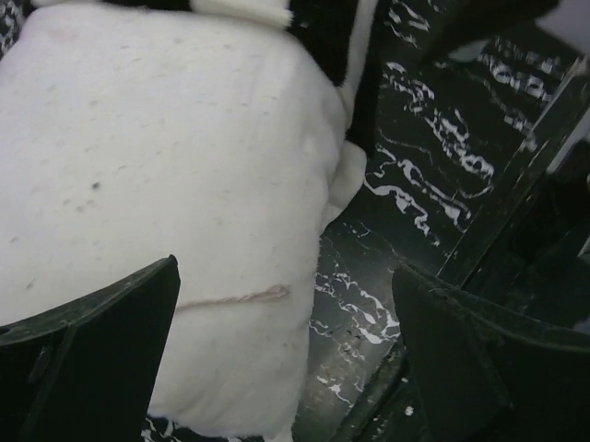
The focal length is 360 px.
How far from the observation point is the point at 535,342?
0.066 m

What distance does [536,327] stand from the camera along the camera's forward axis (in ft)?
0.260

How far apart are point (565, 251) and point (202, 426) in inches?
17.47

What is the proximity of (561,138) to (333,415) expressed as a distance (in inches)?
18.25

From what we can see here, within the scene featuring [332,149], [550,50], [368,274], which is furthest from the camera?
[550,50]

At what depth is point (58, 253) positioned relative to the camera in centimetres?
20.6

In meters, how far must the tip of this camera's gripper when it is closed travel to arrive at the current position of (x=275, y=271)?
0.095

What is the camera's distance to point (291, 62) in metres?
0.260

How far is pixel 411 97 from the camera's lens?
1.556 feet

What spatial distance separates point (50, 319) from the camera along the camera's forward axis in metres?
0.086

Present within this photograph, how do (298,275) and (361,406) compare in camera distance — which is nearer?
(298,275)

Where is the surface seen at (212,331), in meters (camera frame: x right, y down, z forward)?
(-0.047, 0.067, 0.222)

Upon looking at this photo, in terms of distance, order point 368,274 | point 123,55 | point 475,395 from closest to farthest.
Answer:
point 475,395, point 123,55, point 368,274

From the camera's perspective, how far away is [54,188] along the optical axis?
0.213 metres

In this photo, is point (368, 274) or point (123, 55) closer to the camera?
point (123, 55)

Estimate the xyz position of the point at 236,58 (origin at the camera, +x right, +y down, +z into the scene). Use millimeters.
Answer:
(-35, -112, 244)

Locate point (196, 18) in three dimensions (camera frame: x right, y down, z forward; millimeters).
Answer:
(-62, -139, 243)

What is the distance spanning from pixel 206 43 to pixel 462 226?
0.343m

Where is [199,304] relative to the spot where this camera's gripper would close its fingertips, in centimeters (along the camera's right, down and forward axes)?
(-5.2, 3.0, 7.0)

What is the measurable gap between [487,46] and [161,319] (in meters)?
0.585

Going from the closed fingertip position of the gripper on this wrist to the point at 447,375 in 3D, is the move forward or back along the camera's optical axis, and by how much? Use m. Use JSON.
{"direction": "back", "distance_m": 0.054}

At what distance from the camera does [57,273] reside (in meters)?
0.204

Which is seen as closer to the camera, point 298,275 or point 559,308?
point 298,275

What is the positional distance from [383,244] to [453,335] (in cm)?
32.5

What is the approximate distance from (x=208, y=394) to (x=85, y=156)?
16.7cm

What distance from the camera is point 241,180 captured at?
235mm

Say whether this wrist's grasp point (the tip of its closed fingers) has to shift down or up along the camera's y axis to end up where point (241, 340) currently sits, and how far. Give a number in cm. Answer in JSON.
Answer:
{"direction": "down", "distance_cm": 5.6}
